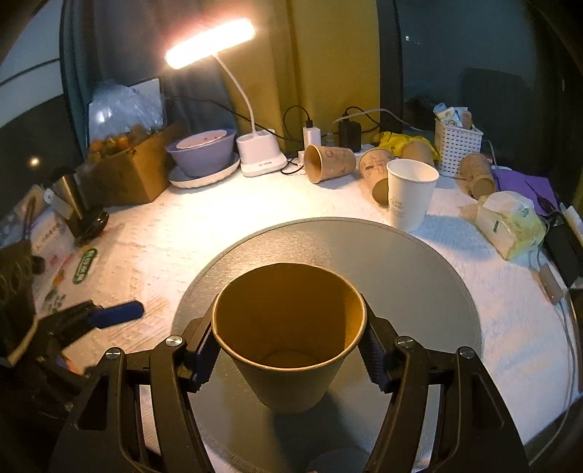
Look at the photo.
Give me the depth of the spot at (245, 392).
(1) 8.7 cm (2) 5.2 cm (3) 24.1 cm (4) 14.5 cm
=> 4
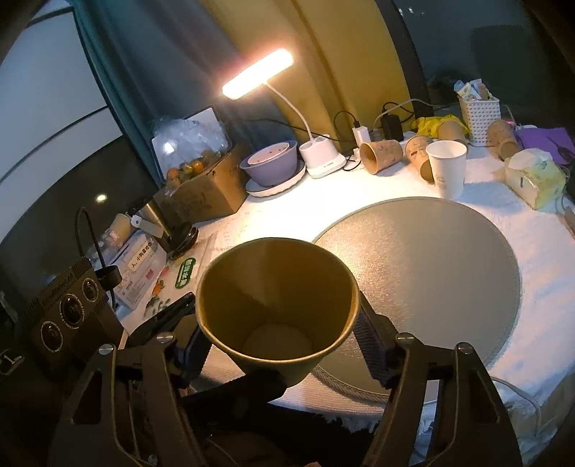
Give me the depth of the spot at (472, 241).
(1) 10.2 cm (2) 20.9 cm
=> 2
